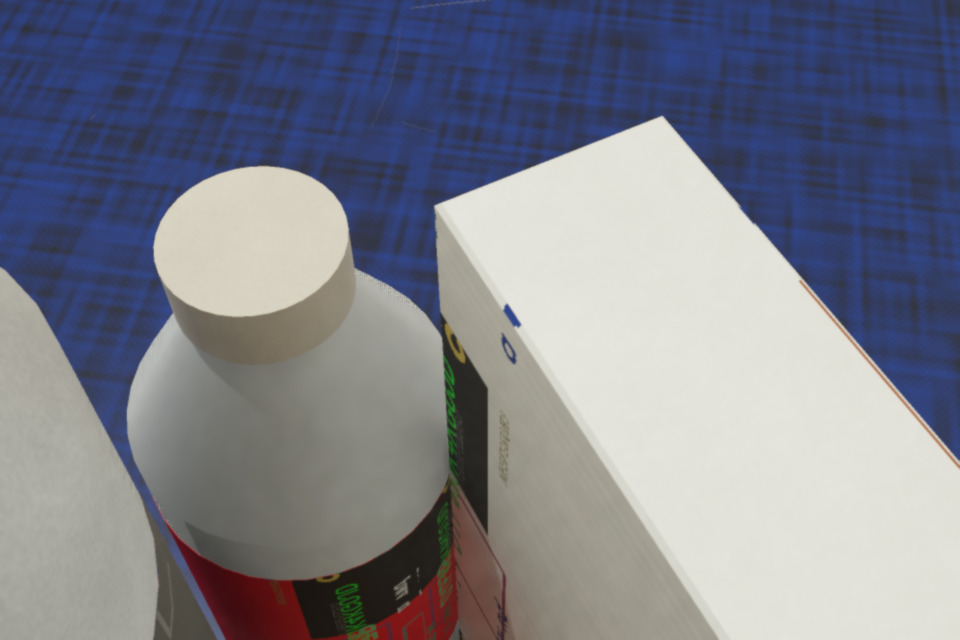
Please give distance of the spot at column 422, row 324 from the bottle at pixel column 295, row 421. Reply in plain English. The distance is about 3.8 centimetres.
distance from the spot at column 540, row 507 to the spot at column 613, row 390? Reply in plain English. 3.6 centimetres or so.
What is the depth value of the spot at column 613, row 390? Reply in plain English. That's 14.3 centimetres.
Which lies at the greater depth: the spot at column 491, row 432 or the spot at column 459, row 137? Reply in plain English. The spot at column 459, row 137, I'd say.
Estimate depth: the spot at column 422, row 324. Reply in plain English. About 22.0 centimetres.
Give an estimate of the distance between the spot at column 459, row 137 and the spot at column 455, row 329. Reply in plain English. Estimated: 23.3 centimetres.
